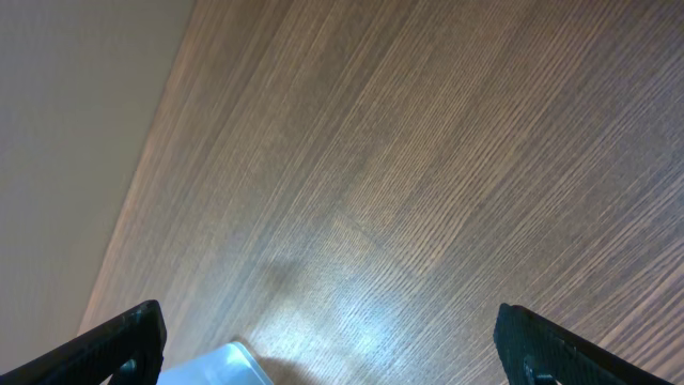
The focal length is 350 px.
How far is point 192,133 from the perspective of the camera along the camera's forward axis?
0.419m

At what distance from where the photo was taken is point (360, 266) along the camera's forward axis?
324 mm

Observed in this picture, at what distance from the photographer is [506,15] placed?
0.261 meters

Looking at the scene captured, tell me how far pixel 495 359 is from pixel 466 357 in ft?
0.073

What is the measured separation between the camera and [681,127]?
21.9 centimetres

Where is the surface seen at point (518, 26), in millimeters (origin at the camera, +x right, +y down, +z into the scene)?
(135, -123, 257)

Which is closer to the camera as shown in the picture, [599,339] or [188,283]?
[599,339]

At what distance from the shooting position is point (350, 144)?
324 mm

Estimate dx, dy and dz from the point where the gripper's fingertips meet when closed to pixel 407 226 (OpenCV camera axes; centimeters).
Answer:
(6.0, -0.4, 20.8)

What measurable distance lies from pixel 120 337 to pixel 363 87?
28.1 centimetres

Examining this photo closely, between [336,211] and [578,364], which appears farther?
[336,211]

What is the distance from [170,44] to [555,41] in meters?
0.403

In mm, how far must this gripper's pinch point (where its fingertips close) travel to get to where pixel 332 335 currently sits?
269

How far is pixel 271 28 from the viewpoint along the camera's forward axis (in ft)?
1.179

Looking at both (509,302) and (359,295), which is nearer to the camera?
(509,302)

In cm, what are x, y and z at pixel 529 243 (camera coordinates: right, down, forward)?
(14.4, 3.9, 26.0)

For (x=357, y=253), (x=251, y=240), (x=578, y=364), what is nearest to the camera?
(x=578, y=364)

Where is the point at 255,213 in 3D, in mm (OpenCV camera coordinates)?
(-90, 24, 379)

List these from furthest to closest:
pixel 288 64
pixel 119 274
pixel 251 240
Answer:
pixel 119 274 > pixel 251 240 > pixel 288 64

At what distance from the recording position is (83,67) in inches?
14.44

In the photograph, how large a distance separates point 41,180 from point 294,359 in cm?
35.5

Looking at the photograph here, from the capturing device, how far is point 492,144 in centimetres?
26.9

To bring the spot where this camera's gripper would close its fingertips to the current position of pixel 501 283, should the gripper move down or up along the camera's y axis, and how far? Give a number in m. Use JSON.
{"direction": "down", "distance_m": 0.038}

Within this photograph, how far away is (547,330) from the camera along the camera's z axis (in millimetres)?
75

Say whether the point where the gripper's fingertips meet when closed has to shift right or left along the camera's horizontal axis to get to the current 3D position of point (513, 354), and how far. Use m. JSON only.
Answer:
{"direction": "right", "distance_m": 0.044}

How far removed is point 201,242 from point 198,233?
0.037 ft

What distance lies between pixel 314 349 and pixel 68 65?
38.7cm
